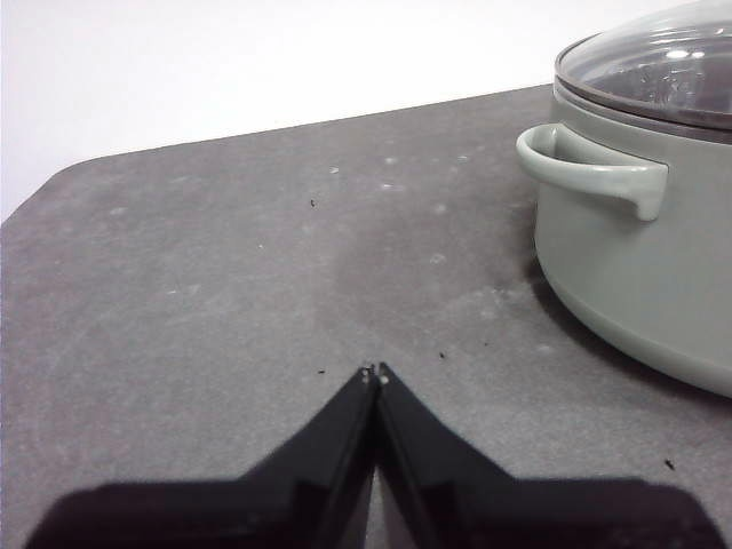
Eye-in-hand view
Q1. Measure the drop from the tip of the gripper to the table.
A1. 12 cm

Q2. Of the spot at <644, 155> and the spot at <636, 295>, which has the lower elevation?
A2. the spot at <636, 295>

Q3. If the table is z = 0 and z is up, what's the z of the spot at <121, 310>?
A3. 0 cm

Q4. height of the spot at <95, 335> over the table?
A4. 0 cm

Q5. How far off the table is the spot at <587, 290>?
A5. 4 cm

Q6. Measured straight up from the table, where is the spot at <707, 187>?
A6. 12 cm

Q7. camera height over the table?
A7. 21 cm

